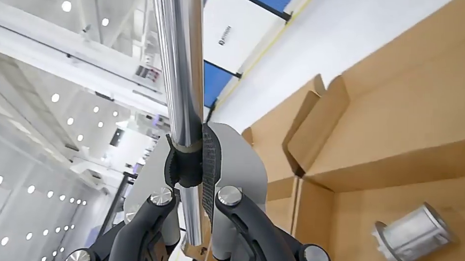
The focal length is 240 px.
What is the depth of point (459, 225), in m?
0.215
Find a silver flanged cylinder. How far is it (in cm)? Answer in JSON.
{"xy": [412, 236], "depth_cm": 21.8}
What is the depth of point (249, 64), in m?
3.797
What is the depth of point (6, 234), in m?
4.595
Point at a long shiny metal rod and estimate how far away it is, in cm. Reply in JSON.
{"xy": [173, 23], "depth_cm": 8.0}
